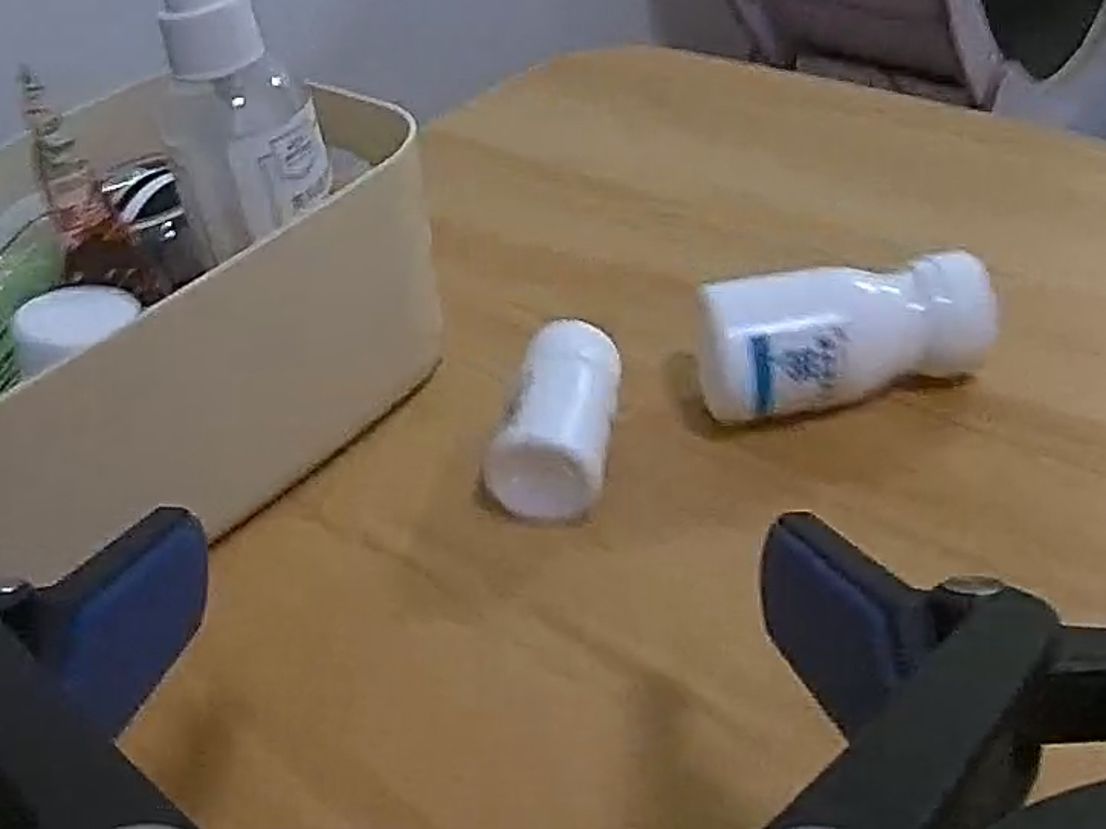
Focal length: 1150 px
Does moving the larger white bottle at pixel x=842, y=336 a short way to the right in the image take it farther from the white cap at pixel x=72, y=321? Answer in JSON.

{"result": "yes"}

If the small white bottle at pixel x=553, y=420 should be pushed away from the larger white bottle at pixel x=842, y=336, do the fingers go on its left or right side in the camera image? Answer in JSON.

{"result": "right"}

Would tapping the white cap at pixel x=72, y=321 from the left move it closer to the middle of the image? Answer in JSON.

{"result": "yes"}

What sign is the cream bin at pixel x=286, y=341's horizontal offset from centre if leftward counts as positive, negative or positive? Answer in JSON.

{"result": "positive"}

